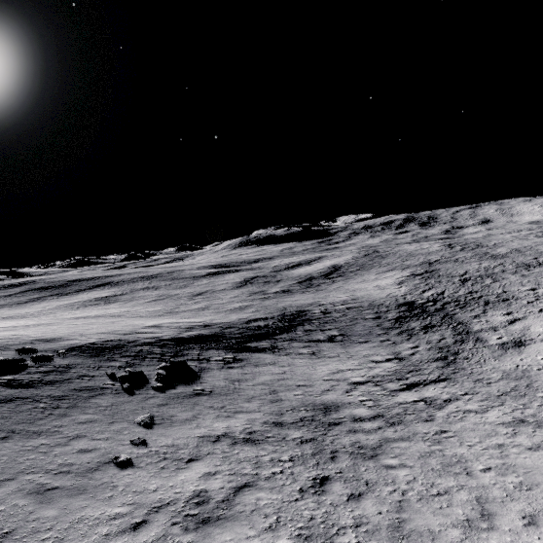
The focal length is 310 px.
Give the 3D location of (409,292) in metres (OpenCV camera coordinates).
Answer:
(18.74, 2.98, 41.75)

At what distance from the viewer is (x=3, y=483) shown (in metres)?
8.10

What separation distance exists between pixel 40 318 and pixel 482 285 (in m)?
59.2

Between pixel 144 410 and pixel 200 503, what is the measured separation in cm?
661

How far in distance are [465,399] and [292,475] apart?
36.9ft

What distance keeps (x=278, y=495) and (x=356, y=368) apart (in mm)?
13536

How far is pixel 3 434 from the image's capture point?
10477 mm

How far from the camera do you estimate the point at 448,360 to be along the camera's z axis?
2127 cm

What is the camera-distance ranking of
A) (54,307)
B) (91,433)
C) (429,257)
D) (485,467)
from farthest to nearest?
(429,257)
(54,307)
(91,433)
(485,467)

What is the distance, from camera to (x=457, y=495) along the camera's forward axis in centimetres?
831

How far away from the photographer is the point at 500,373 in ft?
60.0

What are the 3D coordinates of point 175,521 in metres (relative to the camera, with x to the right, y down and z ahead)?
(-2.21, 5.80, 7.14)

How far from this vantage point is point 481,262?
53.2 m

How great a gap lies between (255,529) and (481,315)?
30890mm

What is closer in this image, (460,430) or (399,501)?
(399,501)

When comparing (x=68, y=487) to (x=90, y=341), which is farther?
(x=90, y=341)

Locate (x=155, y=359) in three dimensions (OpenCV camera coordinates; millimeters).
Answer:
(-7624, 5866, 20566)

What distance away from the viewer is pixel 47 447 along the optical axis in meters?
9.94

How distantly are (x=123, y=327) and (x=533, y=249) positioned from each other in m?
67.0

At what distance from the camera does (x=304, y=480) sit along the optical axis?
29.3 ft

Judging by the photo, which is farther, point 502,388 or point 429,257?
point 429,257

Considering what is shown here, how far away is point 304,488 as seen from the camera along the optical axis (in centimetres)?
856

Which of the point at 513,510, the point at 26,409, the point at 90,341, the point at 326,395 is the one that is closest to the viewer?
the point at 513,510
